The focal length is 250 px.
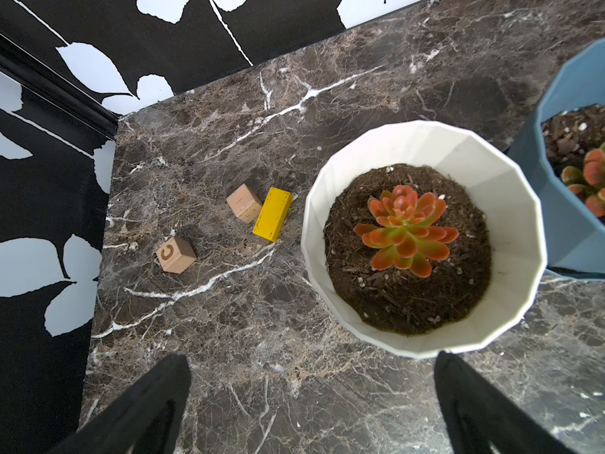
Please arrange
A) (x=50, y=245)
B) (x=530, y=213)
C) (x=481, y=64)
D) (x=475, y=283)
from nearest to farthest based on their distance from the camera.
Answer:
(x=530, y=213) → (x=475, y=283) → (x=481, y=64) → (x=50, y=245)

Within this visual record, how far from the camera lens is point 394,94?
31.8 centimetres

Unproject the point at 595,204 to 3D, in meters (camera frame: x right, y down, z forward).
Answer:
(0.189, -0.013, 0.157)

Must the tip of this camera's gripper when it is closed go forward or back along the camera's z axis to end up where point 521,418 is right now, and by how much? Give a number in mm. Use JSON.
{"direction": "back", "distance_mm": 33}

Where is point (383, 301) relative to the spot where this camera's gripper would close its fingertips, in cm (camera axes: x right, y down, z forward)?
(5.7, 0.3, 9.1)

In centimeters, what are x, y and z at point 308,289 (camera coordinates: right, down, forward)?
(0.7, 6.6, 28.7)

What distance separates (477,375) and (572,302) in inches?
9.06

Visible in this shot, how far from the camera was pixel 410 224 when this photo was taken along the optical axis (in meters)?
0.17

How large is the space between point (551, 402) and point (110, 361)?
47.0cm

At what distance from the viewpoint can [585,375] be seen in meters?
0.20

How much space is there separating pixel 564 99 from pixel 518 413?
22.9 cm

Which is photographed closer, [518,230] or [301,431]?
[518,230]

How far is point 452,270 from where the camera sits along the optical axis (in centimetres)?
17.6

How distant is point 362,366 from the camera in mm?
252

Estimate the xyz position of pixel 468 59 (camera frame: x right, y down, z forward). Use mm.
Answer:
(203, -191, 300)

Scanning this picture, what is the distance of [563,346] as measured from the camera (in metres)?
0.21

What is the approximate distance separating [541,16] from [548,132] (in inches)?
8.13

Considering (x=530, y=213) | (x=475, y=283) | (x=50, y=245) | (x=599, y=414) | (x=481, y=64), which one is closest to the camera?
(x=530, y=213)

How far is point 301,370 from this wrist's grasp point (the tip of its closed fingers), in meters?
0.19

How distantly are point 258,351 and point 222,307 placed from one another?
0.217 ft

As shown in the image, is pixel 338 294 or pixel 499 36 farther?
pixel 499 36

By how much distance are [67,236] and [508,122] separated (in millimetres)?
613

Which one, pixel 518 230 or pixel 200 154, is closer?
pixel 518 230

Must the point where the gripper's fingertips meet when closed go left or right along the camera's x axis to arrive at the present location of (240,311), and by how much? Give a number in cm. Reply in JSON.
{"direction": "left", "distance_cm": 7.6}

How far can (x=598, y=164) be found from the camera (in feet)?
0.52

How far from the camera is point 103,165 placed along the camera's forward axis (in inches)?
18.95

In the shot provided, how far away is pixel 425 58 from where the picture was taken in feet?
1.04
